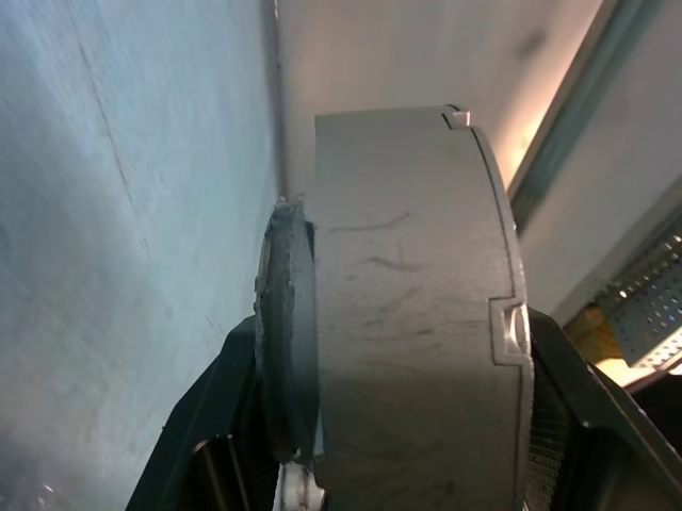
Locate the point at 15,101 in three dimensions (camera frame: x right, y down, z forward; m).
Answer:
(-0.084, -0.041, 0.106)

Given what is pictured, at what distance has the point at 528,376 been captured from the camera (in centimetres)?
6.3

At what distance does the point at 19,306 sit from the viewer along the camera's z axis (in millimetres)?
108

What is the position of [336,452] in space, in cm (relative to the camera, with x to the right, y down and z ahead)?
(-0.1, 2.9, 6.3)

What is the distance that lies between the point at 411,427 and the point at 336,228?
3.3cm

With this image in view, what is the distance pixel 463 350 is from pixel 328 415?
0.022 m

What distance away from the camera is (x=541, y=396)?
6.8cm

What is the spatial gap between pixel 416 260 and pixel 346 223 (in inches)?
0.50

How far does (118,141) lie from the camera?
0.162 metres

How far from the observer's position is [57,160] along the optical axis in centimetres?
12.3

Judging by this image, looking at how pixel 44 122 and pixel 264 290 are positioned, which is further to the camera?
pixel 44 122

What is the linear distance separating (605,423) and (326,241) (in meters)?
0.049

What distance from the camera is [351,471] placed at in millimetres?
63

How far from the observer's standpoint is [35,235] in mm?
114

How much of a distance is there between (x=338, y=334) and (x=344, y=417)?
1.2 centimetres

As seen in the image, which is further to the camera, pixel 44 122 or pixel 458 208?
pixel 44 122

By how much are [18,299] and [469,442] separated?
0.374 ft

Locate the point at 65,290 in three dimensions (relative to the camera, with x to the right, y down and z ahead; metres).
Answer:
(-0.085, 0.009, 0.128)

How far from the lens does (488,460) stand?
64 mm

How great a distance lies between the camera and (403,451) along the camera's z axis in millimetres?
63
